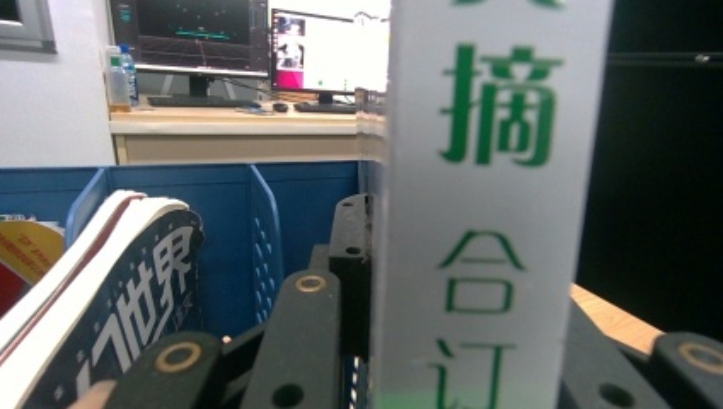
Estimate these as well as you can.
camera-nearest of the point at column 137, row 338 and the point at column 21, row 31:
The point at column 137, row 338
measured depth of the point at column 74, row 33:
1074 mm
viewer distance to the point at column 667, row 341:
62 mm
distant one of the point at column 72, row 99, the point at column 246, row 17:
The point at column 246, row 17
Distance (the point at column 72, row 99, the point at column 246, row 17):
797 mm
